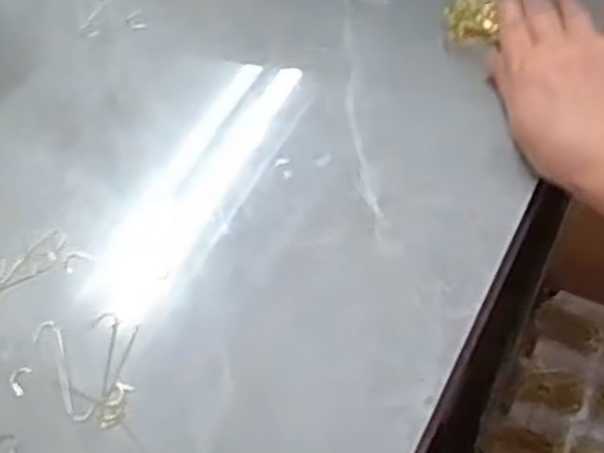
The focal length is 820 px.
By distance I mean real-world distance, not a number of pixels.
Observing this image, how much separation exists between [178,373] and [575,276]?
0.611 meters

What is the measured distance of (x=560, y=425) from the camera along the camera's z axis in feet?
2.810

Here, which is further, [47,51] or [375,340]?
[47,51]

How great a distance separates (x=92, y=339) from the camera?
476 mm

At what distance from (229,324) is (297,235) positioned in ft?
0.230

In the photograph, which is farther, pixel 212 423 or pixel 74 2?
pixel 74 2

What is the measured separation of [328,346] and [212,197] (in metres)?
0.125

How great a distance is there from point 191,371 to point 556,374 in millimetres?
538

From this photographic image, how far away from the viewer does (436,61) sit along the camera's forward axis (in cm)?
56.7

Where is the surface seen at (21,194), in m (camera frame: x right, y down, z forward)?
(-0.173, -0.020, 0.528)

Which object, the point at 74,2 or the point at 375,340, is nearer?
the point at 375,340

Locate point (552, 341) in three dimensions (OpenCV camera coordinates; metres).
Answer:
(0.287, 0.132, 0.920)

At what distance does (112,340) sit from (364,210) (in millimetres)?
168

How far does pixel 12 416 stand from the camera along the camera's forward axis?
1.496 ft

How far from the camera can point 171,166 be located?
0.538m

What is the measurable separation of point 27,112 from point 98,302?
0.153 meters

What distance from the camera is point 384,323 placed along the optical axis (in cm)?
47.4

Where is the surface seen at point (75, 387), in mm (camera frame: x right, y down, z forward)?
(-123, 88, 462)

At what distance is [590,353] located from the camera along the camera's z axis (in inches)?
35.64

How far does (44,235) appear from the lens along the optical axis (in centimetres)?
51.1

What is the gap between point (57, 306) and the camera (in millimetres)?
487
